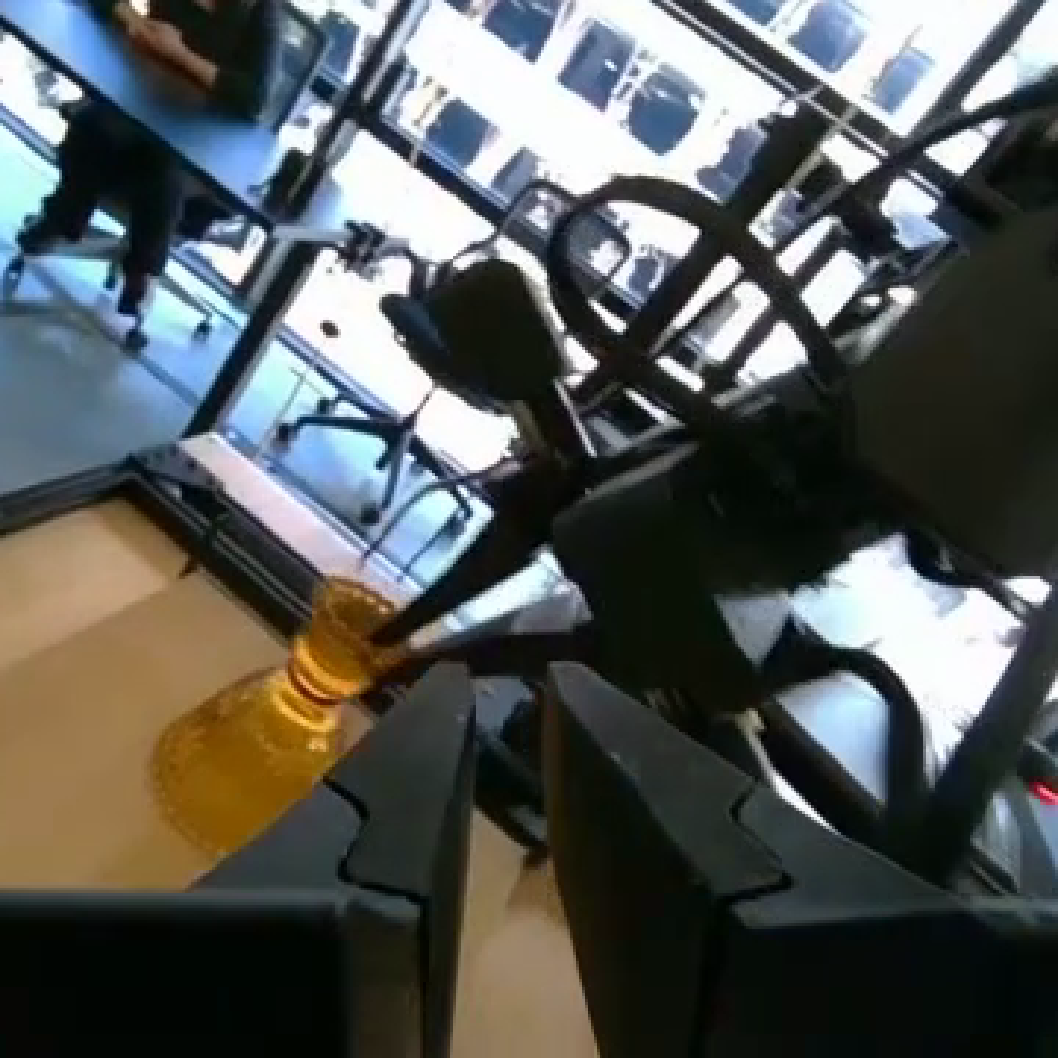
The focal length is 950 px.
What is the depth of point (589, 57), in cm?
318.4
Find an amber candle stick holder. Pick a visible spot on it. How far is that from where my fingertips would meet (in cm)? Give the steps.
Where the fingertips would meet: pixel (502, 705), depth ≈ 11.0 cm
Amber candle stick holder: pixel (245, 750), depth ≈ 32.1 cm
Ahead = object depth − fingertip depth = 32.1 − 11.0 = 21.1 cm
Right of the fingertips ≈ -6.7 cm
Down from the fingertips ≈ 5.3 cm
Total distance = √(ahead² + right² + down²) = √(21.1² + (-6.7)² + 5.3²) = 22.8 cm
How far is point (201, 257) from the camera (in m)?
3.204
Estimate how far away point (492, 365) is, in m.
0.270
